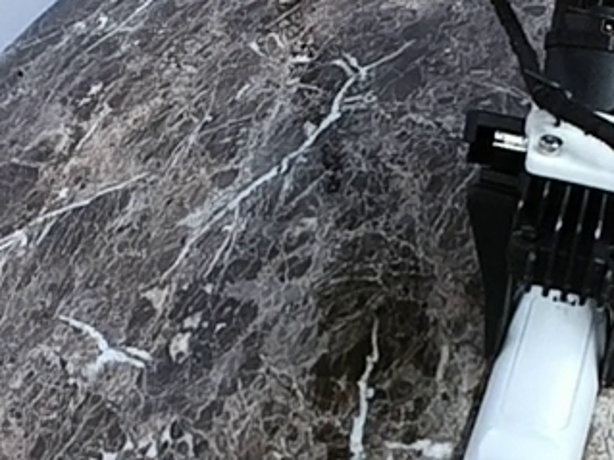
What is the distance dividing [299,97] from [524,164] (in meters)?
0.217

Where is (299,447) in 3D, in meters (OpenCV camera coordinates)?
(-0.005, 0.094, 0.276)

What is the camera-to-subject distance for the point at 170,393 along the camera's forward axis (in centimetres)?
30.8

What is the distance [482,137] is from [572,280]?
6.4cm

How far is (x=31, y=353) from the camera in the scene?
34.4 cm

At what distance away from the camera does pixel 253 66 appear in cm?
45.7

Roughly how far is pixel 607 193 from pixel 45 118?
41.4 centimetres

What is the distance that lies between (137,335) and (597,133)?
241 millimetres

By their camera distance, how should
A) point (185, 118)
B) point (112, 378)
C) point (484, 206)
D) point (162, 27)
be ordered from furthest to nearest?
point (162, 27)
point (185, 118)
point (112, 378)
point (484, 206)

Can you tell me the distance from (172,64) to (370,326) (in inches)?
11.00

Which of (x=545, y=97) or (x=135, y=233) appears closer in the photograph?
(x=545, y=97)

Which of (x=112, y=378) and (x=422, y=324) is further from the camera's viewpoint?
(x=112, y=378)

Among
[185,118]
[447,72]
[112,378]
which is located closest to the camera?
[112,378]

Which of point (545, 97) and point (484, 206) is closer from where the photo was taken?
point (545, 97)

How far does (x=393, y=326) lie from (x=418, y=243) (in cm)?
4.9

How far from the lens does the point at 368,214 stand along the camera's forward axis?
0.349m

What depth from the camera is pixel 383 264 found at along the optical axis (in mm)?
326

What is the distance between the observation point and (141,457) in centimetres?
29.0

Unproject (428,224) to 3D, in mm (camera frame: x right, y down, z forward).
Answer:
(62, -3, 336)

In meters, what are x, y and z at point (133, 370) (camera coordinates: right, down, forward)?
(-0.088, 0.069, 0.321)

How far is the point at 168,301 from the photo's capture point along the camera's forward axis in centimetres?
34.3

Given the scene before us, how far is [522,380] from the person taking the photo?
24.9 cm

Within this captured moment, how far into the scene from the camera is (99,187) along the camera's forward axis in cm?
41.5
